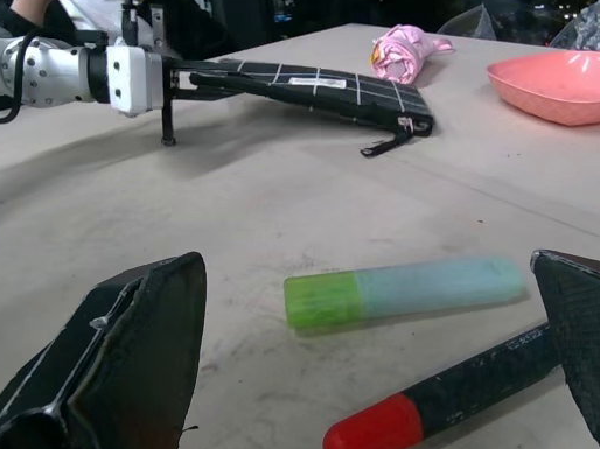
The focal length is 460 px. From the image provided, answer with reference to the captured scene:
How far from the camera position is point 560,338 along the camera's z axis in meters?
0.09

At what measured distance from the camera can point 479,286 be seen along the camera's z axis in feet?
0.72

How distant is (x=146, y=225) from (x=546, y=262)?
278 mm

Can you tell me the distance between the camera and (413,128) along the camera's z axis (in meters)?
0.39

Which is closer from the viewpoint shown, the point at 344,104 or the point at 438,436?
the point at 438,436

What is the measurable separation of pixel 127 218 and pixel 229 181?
0.08 meters

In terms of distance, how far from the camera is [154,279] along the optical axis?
78mm

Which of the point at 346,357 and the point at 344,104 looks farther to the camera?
the point at 344,104

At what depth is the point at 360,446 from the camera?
15.6 cm

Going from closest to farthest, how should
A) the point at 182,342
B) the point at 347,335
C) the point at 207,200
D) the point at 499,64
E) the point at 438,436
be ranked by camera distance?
the point at 182,342 → the point at 438,436 → the point at 347,335 → the point at 207,200 → the point at 499,64

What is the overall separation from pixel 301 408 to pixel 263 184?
0.20m

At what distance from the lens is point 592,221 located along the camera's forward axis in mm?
260

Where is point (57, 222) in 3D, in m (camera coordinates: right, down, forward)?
(-0.179, -0.002, 0.345)

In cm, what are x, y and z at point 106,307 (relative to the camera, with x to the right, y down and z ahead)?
(-2.9, 1.3, 7.0)

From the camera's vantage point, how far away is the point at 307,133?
0.43 metres

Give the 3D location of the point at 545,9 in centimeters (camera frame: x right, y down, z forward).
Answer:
(53.9, -47.1, 97.4)

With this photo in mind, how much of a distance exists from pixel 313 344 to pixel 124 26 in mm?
305

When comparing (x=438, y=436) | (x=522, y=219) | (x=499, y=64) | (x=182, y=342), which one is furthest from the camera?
(x=499, y=64)

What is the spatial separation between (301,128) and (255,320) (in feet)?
0.85

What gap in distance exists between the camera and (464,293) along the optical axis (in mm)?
219

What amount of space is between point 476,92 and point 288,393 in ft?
1.32

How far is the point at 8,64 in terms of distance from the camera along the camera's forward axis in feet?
1.25

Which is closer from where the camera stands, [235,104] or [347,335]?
[347,335]
